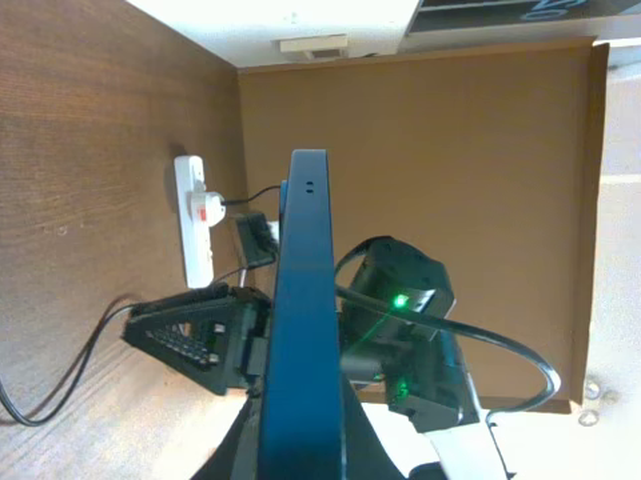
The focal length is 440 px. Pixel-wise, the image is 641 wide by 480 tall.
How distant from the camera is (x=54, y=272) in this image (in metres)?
0.386

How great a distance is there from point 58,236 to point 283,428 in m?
0.404

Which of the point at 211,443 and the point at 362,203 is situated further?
the point at 362,203

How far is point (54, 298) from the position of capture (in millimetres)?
385

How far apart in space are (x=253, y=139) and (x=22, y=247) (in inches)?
29.02

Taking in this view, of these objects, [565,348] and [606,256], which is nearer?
[565,348]

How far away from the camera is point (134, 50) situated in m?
0.539

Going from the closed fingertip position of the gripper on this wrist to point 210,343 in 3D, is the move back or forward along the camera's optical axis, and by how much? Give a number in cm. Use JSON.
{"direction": "forward", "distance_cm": 20.2}

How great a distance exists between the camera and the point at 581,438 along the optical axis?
267.3 centimetres

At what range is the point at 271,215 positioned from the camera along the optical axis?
1051 millimetres

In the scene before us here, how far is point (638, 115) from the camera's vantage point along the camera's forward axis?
239.0 cm

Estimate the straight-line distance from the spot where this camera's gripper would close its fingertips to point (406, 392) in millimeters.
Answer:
256

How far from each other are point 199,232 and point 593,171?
0.837 metres

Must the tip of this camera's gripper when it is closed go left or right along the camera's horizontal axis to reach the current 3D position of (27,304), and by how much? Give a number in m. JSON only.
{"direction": "left", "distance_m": 0.241}

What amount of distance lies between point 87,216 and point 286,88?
68.8cm

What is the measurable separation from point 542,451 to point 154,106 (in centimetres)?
305.7

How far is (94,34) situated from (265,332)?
0.385 meters

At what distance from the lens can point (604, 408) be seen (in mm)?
2644

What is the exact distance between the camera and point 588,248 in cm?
95.5

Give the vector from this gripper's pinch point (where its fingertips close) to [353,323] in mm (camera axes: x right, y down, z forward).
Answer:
(27, 28, 229)

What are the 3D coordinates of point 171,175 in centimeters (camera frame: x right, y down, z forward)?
(-22.0, -9.5, 63.5)

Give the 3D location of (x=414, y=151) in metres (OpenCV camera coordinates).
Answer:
(0.214, -0.202, 0.994)

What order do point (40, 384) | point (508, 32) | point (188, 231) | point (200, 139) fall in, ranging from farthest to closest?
point (508, 32)
point (200, 139)
point (188, 231)
point (40, 384)

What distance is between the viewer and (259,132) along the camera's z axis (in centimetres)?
103.6

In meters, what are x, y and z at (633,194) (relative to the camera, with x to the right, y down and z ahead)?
(1.781, -0.262, 2.479)

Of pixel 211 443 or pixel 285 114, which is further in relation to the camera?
pixel 285 114

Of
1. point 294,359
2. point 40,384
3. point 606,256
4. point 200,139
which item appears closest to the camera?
point 294,359
